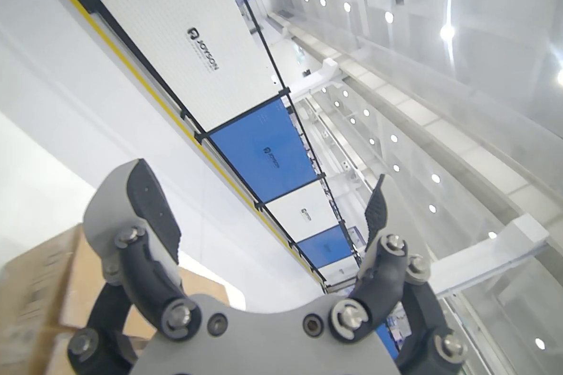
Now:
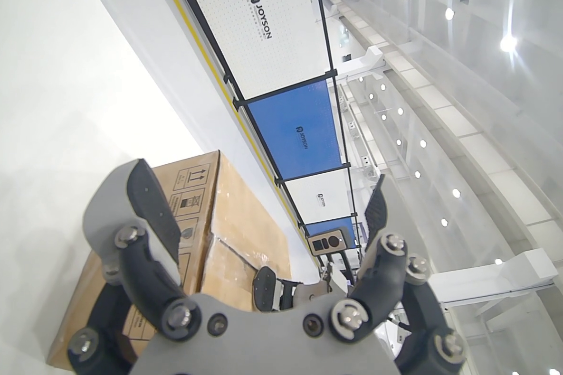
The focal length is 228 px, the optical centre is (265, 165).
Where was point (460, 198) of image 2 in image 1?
[440, 183]
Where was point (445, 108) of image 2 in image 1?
[405, 102]
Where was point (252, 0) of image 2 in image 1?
[192, 36]
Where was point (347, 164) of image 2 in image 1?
[321, 174]
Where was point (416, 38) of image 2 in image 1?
[365, 44]
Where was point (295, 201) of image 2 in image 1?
[280, 221]
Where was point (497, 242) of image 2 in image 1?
[486, 216]
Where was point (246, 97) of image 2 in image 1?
[206, 129]
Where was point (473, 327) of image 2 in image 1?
[486, 304]
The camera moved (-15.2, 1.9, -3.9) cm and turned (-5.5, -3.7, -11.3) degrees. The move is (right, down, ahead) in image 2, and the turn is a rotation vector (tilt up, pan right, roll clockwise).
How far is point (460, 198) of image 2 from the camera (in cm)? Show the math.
In image 1: (440, 183)
Lens distortion: too large to triangulate
Estimated depth ≈ 518.6 cm
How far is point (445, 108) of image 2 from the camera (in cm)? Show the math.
In image 1: (405, 102)
Lens distortion: too large to triangulate
Estimated depth ≈ 539.4 cm
